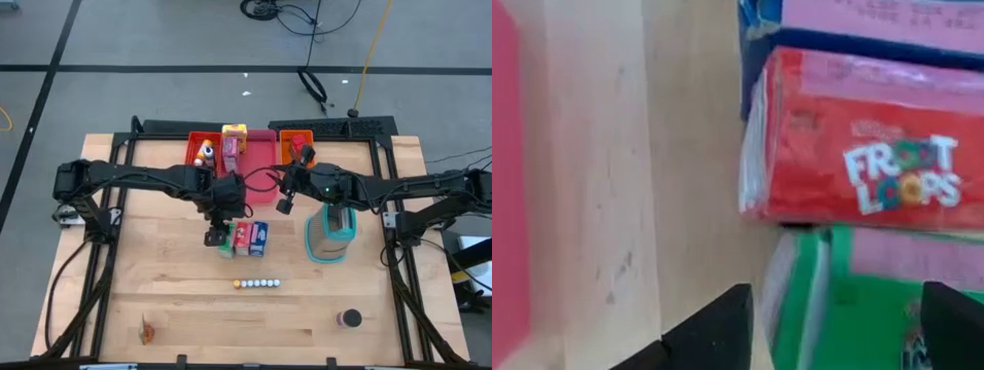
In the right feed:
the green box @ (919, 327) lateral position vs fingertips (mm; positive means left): -21
